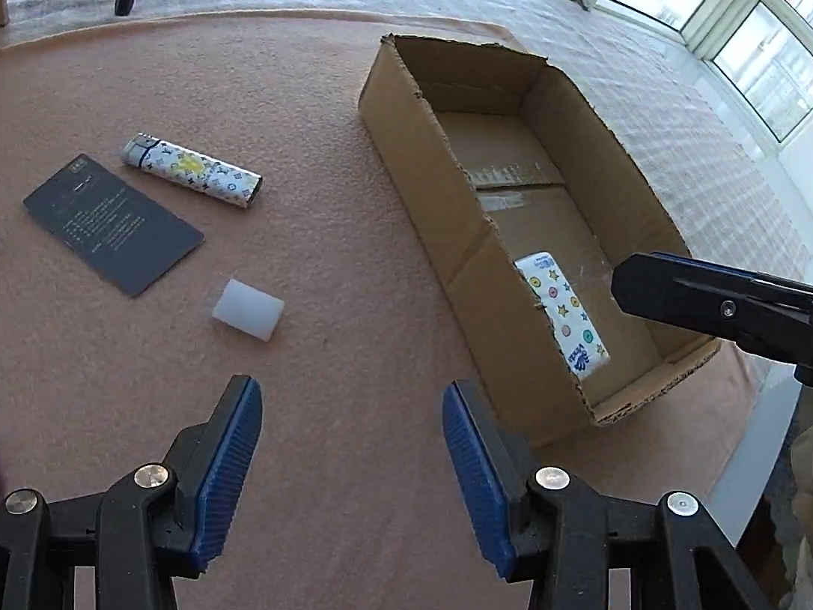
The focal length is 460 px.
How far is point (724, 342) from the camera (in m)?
0.329
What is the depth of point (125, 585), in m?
0.049
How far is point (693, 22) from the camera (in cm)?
99.7
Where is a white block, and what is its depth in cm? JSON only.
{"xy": [243, 307], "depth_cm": 20.8}
